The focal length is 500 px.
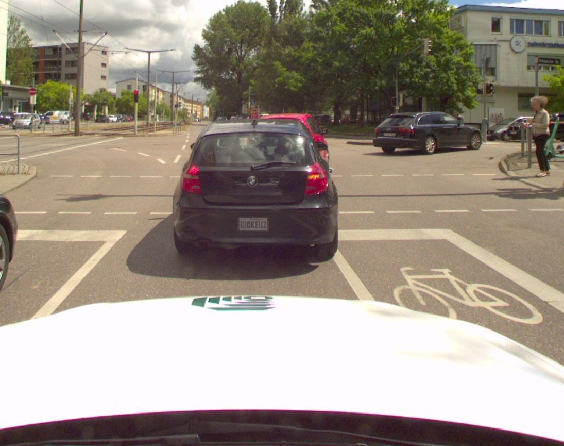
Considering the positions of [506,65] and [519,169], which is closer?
[519,169]

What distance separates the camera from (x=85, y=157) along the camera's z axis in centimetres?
1598

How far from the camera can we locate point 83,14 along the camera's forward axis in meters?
30.2

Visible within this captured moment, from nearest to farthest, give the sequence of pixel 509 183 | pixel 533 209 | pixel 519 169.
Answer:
pixel 533 209 < pixel 509 183 < pixel 519 169

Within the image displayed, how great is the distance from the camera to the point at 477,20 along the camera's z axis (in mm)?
41408

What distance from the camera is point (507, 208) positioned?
8020mm

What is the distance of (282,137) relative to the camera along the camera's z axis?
5059 mm

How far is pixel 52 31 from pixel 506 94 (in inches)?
1476

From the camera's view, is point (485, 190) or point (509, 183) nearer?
point (485, 190)

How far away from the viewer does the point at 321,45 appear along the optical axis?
4400 centimetres

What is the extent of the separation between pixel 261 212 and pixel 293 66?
50.4m

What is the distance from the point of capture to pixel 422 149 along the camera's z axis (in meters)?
17.4

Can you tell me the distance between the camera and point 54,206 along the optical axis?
308 inches

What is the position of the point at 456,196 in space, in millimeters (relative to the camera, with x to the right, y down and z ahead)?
(2928, -499, 9041)

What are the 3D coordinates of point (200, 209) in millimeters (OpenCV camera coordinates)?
(-801, -137, 4849)

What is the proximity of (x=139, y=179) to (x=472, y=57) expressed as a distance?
32.6 meters

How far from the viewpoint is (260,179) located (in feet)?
15.6

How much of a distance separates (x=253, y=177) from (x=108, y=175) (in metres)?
7.73

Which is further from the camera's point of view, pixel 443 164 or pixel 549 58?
pixel 549 58

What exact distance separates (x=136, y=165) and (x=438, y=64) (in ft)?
93.8

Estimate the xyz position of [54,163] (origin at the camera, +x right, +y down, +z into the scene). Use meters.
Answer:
(-6.63, -1.63, 13.90)

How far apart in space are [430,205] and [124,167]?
8.27 m

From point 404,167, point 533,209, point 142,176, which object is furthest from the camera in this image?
point 404,167
